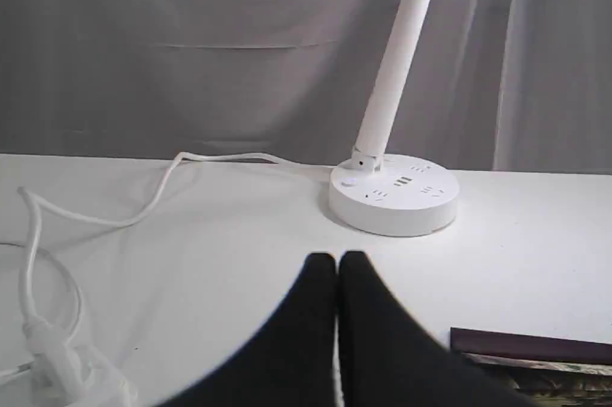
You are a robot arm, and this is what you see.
Work out how much the end effector should move sideways and vertically to point at the plug block at (55, 359). Use centimeters. Digits only. Count right and down as positive. Answer: -16.0, +14.7
how far forward along the gripper's pointing direction is the plug block at (55, 359) relative to the finger tips
Use centimeters. Digits only. Answer: 15.4
